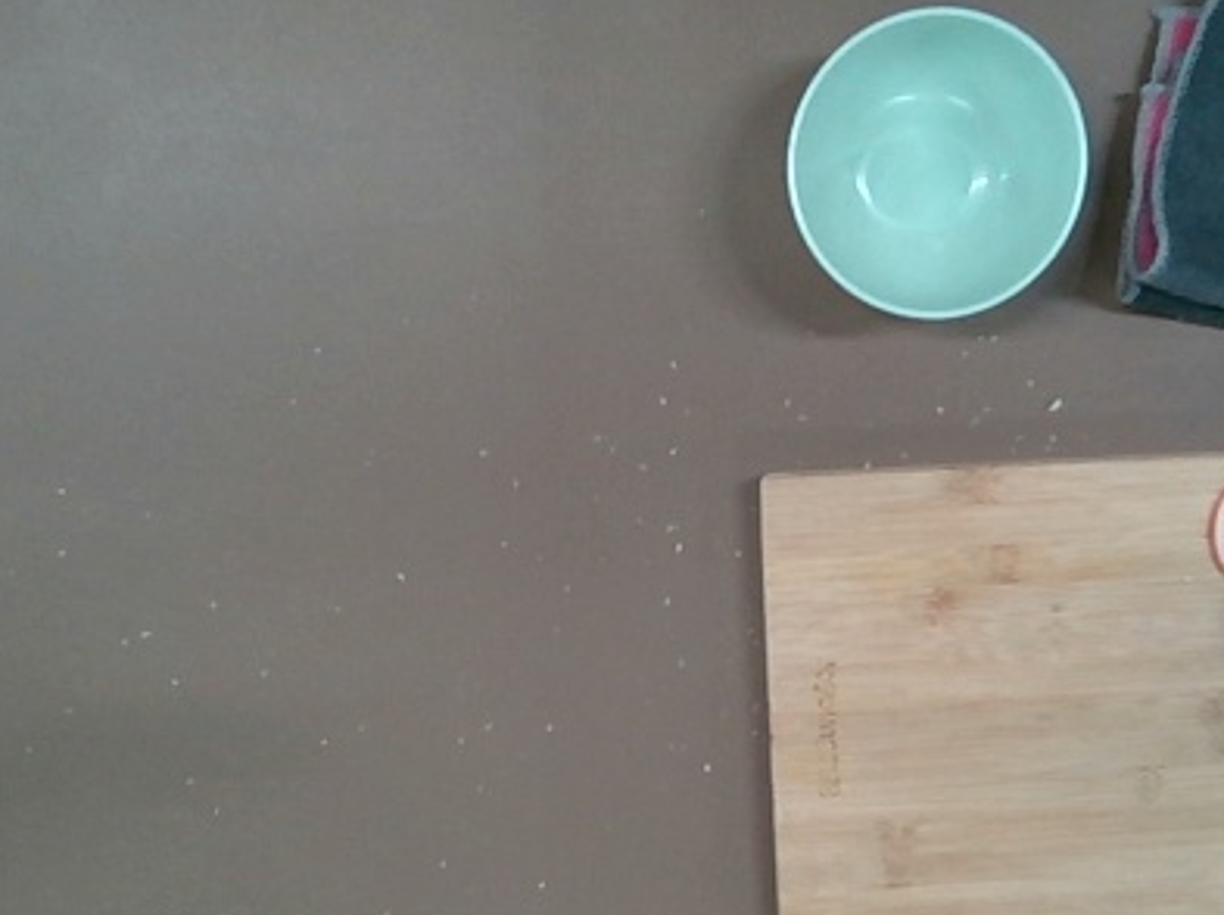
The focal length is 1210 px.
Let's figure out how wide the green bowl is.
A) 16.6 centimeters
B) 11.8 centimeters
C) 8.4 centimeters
B

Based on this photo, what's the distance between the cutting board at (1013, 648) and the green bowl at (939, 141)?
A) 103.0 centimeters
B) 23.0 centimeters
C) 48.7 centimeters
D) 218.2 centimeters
B

